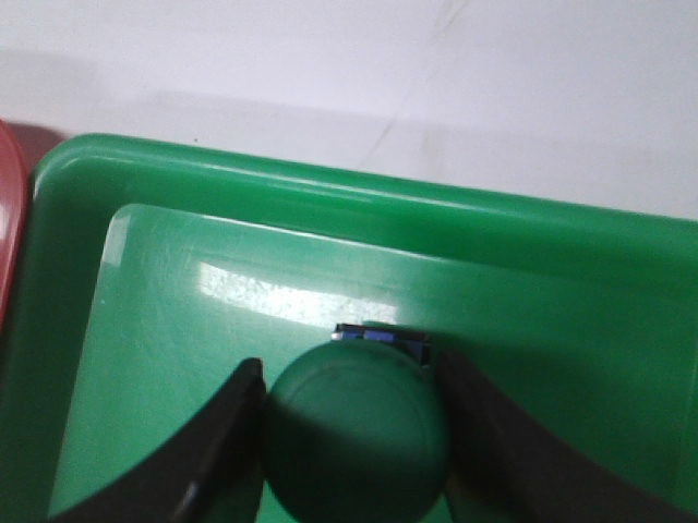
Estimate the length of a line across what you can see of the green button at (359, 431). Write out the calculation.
Actual span ≈ 3.3 cm
Edges: (265, 431), (446, 431)
Span in pixels = 446 - 265 = 181 px
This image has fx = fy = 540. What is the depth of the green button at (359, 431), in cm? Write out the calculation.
Depth = focal length · actual span / span in pixels = 540 · 3.3 / 181 = 9.8 cm
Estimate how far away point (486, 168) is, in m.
0.189
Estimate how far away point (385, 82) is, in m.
0.201
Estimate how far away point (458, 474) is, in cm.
9.6
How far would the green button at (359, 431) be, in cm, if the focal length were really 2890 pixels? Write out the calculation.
Depth = focal length · actual span / span in pixels = 2890 · 3.3 / 181 = 52.7 cm
